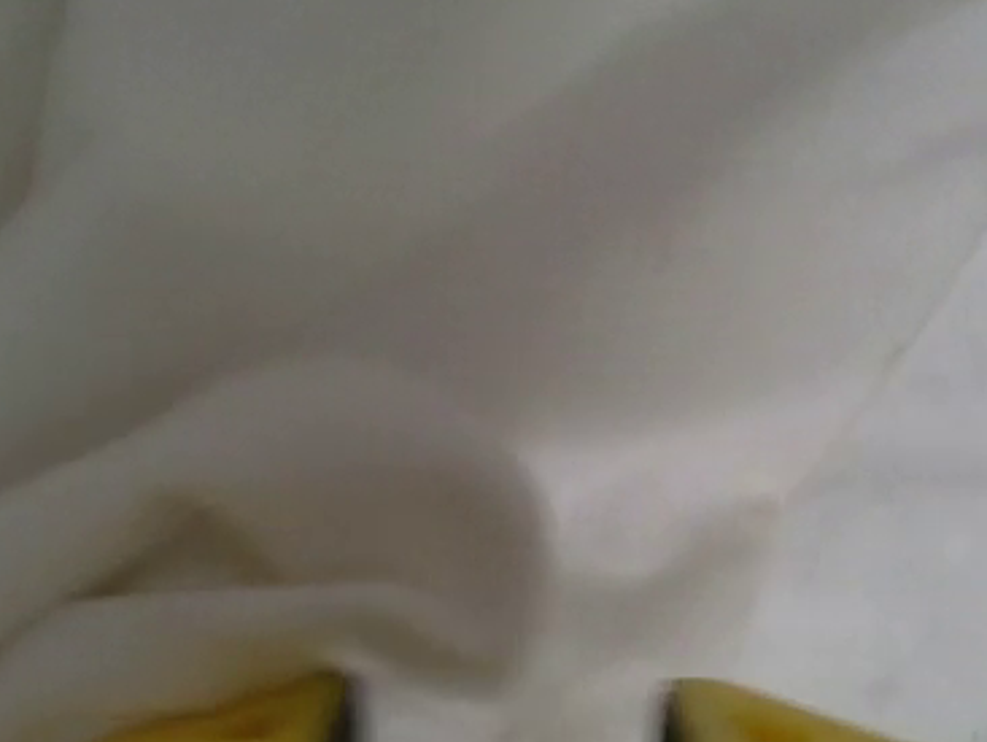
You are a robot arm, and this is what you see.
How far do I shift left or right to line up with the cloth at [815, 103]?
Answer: Right by 0.035 meters.
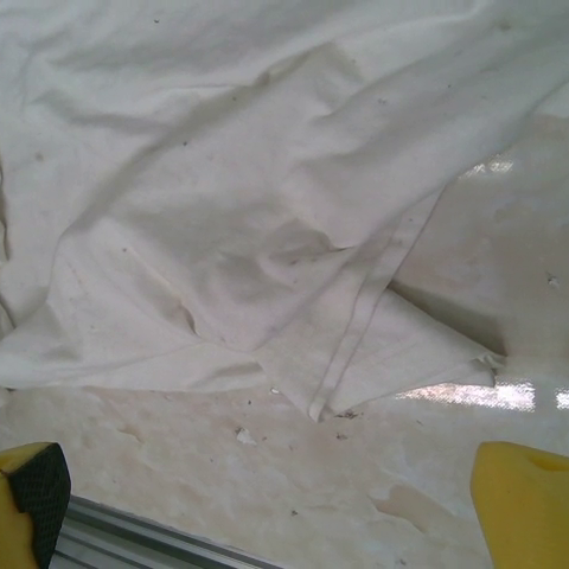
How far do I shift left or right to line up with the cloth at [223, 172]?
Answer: Left by 0.022 meters.
